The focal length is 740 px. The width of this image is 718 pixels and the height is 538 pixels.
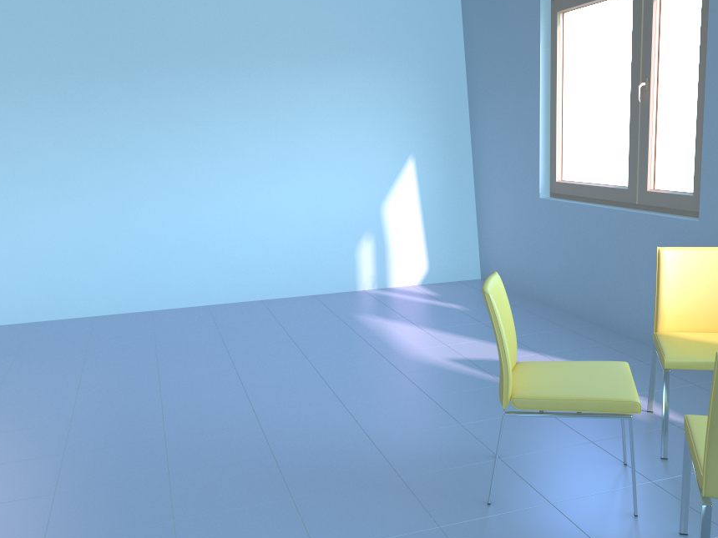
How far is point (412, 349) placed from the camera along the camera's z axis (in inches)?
162

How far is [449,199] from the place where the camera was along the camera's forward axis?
578 cm

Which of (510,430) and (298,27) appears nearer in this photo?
(510,430)

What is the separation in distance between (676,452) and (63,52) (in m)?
4.42

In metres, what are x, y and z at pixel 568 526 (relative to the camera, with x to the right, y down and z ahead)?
(0.64, 0.78, 2.22)

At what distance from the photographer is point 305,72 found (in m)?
5.43

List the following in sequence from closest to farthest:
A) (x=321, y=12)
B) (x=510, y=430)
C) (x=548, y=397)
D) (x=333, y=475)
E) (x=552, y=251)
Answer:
(x=548, y=397) < (x=333, y=475) < (x=510, y=430) < (x=552, y=251) < (x=321, y=12)

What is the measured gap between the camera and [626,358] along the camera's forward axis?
3762mm

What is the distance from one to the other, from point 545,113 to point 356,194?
5.01ft

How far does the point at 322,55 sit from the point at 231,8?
28.0 inches

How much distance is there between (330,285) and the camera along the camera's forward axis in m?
5.60

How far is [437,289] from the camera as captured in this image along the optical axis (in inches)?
219

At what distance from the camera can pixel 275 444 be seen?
2.93 meters

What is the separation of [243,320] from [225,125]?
1.42m

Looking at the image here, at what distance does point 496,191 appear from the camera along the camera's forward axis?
5.48 meters

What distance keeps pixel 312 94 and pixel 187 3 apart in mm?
1052

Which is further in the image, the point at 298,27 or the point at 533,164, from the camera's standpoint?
the point at 298,27

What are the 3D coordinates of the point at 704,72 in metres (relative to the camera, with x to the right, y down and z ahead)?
(1.61, -0.92, 3.44)

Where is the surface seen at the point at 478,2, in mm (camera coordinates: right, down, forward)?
(883, -1965, 5462)

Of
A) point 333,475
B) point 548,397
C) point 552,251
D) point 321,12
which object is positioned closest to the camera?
point 548,397

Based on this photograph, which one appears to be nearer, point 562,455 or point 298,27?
point 562,455

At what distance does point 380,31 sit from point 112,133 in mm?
2088

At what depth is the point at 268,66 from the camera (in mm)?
5358
